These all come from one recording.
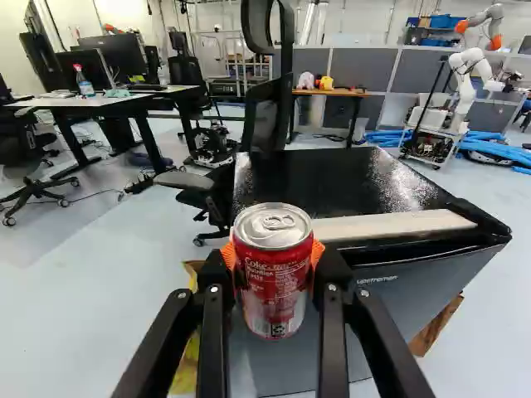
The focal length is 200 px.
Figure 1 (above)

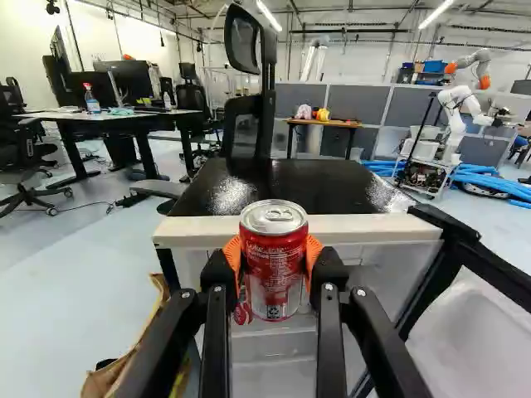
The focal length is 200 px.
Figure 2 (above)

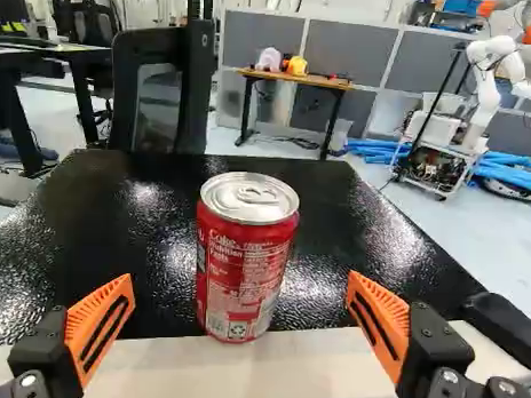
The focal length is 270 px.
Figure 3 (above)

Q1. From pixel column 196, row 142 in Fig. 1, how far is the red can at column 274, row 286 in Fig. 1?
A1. 9.5 ft

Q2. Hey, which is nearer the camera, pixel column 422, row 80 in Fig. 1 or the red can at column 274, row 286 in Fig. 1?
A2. the red can at column 274, row 286 in Fig. 1

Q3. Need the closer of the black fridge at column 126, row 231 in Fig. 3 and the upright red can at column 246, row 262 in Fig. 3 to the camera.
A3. the upright red can

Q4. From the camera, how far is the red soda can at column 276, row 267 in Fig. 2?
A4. 0.5 ft

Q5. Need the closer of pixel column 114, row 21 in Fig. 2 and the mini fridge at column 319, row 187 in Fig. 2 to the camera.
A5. the mini fridge at column 319, row 187 in Fig. 2

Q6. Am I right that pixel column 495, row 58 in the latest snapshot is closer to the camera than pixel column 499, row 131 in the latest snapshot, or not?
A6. yes

